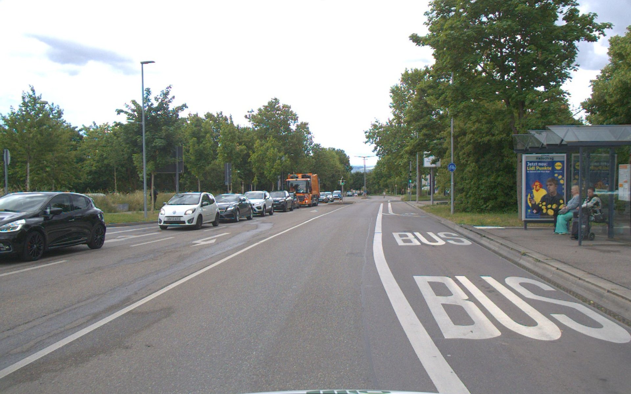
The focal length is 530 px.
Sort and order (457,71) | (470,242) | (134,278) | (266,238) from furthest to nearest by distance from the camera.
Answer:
(457,71), (266,238), (470,242), (134,278)

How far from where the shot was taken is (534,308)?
6.86 metres

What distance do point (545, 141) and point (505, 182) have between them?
1156 cm

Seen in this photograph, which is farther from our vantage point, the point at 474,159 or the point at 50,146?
the point at 50,146

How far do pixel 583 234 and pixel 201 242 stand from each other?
33.3 ft

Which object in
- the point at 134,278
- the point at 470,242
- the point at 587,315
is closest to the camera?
the point at 587,315

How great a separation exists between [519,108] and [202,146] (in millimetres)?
22130

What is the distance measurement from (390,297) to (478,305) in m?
1.18

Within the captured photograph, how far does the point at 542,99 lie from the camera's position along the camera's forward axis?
59.8 feet

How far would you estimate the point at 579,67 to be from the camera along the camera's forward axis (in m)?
20.0

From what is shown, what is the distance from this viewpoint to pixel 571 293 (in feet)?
25.6

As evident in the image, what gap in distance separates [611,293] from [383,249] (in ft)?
21.3

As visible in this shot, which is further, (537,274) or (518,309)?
(537,274)

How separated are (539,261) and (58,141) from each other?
90.8 ft

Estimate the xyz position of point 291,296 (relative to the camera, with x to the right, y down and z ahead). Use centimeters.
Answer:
(-42, 139, 754)

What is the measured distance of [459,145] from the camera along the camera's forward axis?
85.5 ft

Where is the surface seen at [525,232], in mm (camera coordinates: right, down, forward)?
(5800, 1059, 14999)

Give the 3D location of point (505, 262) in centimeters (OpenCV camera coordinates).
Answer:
(386, 135, 1105)

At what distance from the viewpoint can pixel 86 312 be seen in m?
6.48

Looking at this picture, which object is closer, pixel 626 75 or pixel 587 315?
pixel 587 315

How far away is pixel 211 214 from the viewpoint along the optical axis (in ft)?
74.4

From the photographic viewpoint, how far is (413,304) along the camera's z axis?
7.05 metres

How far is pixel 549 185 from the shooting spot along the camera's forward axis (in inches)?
654
